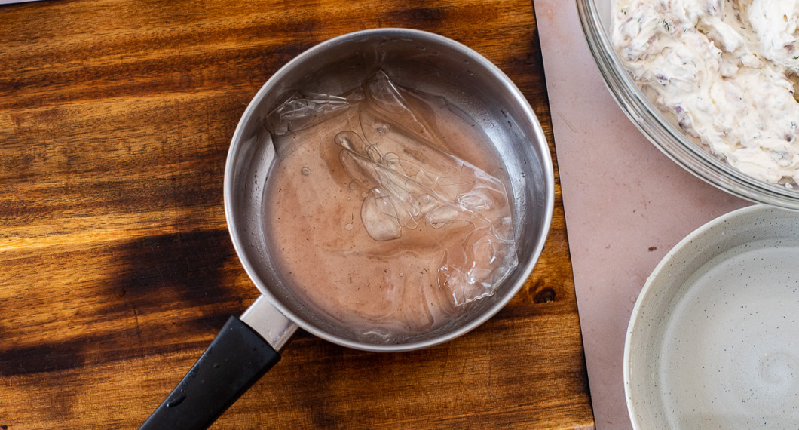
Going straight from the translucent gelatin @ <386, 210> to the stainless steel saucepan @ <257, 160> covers 3 in.
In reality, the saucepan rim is 6 in wide.
